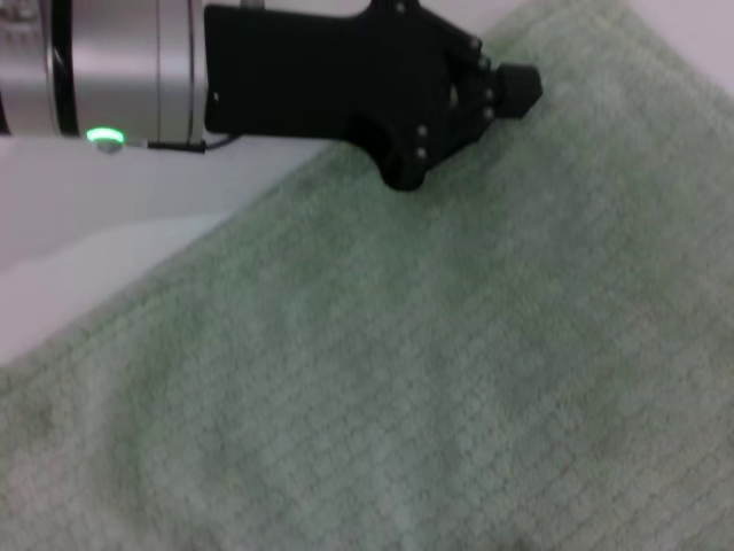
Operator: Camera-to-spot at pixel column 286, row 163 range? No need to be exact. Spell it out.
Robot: Thirty-four centimetres
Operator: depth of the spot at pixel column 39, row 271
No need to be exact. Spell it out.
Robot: Thirty-four centimetres
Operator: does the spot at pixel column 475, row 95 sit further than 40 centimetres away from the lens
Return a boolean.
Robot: False
